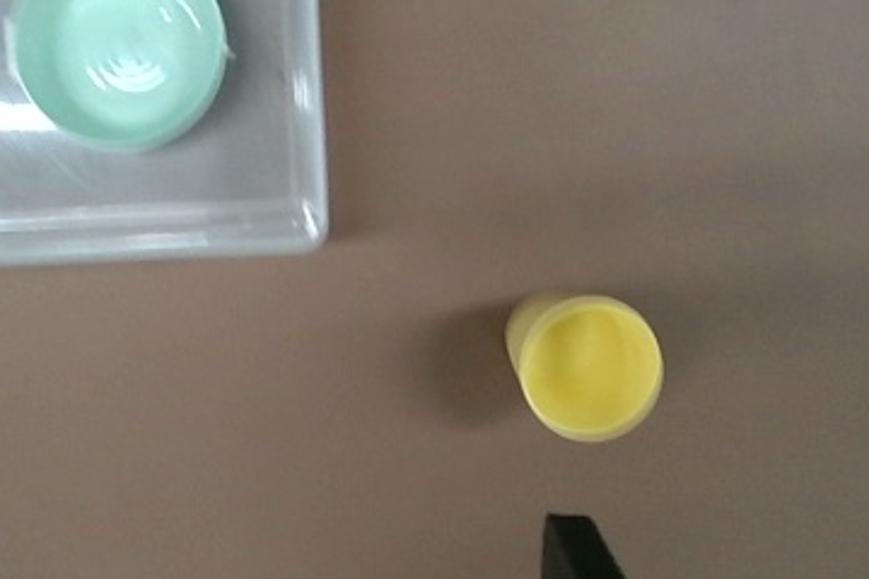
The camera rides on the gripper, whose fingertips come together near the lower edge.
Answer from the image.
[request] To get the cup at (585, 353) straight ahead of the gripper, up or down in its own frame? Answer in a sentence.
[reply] In the gripper frame, the vertical direction toward the cup at (585, 353) is down.
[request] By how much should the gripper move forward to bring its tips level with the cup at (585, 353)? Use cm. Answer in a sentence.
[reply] In the pointing direction, the distance still to close between the jaws and the cup at (585, 353) is 37.5cm.
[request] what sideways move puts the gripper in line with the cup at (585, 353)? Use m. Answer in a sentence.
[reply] The TCP must translate sideways to align with the cup at (585, 353), by 0.160m to the right.
